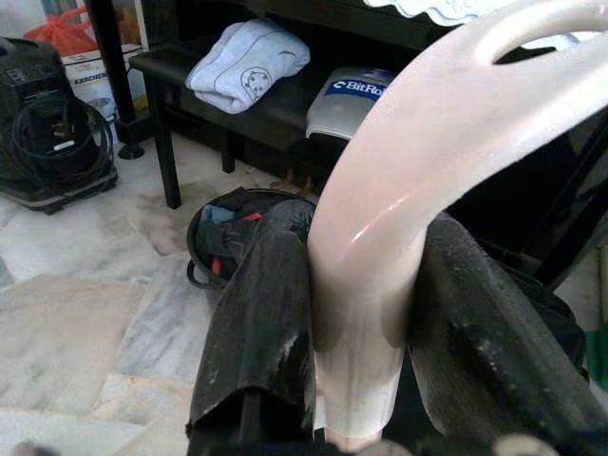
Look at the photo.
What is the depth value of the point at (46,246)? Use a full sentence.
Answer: From the lens, the point at (46,246) is about 100.6 cm away.
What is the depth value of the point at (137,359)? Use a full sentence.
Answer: From the lens, the point at (137,359) is about 81.3 cm away.
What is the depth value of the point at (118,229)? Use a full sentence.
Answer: From the lens, the point at (118,229) is about 107.5 cm away.
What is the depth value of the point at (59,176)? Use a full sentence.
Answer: From the lens, the point at (59,176) is about 102.7 cm away.
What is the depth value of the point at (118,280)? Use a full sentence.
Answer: From the lens, the point at (118,280) is about 94.7 cm away.
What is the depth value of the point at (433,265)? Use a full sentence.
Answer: From the lens, the point at (433,265) is about 6.7 cm away.
